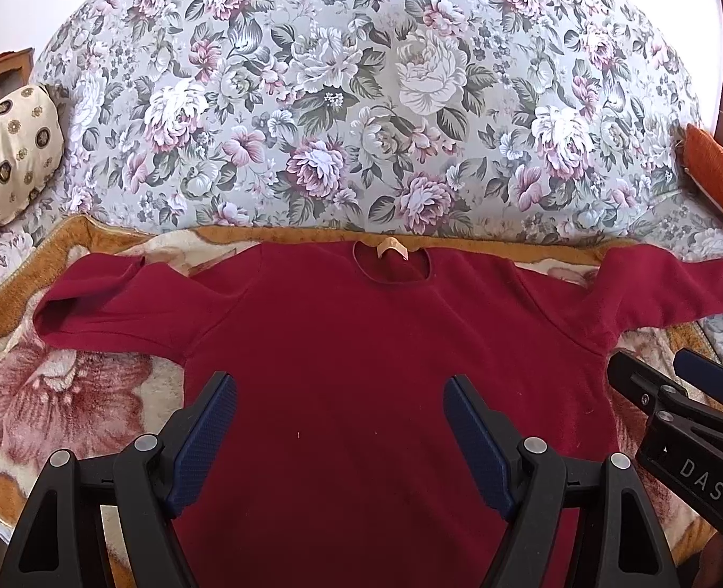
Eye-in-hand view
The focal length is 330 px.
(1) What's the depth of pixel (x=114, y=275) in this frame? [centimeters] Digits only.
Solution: 30.5
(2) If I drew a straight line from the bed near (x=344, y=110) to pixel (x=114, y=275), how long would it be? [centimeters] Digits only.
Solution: 36.2
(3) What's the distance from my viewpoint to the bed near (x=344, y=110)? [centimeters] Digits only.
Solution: 39.4
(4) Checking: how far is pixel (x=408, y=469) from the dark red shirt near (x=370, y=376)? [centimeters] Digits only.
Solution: 8.0
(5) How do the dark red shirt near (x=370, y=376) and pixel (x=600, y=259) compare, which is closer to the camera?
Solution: dark red shirt near (x=370, y=376)
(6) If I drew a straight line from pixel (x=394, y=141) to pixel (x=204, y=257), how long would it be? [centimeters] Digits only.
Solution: 29.6
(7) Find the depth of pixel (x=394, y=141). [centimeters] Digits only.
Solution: 40.6
